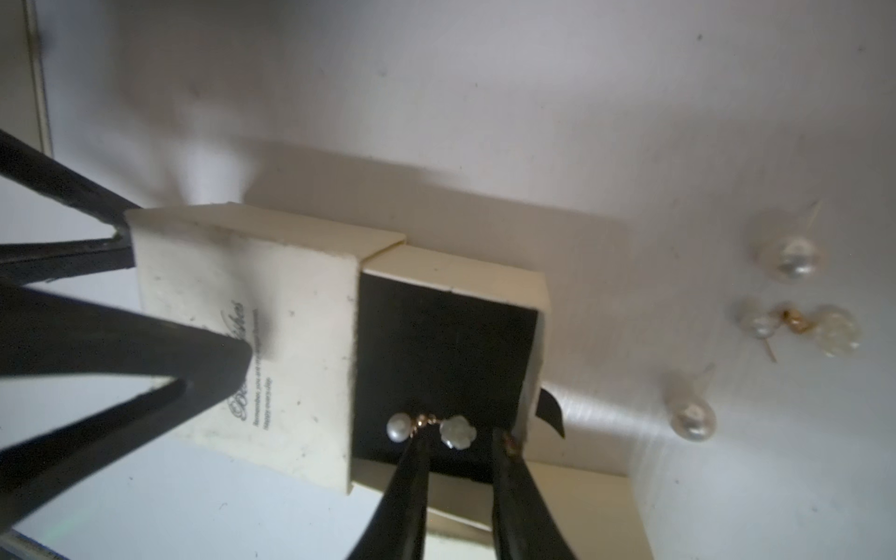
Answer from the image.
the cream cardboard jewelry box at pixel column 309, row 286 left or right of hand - left
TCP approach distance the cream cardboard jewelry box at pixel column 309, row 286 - 14 millimetres
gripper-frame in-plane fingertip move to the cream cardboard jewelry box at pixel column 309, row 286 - left by 39 millimetres, up by 47 millimetres
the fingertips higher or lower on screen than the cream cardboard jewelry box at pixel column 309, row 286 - lower
